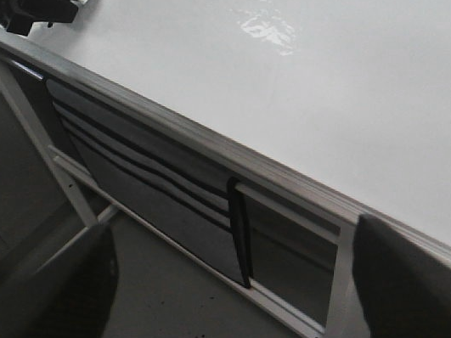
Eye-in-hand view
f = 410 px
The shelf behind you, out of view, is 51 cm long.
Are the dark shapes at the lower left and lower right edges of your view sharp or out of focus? They are out of focus and look blurry.
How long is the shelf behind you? The shelf behind me is 51 cm long.
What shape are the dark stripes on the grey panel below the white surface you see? They are long, narrow bands.
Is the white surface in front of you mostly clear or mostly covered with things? Mostly clear
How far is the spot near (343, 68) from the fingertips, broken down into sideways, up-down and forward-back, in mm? Right by 85mm; up by 7mm; forward by 218mm.
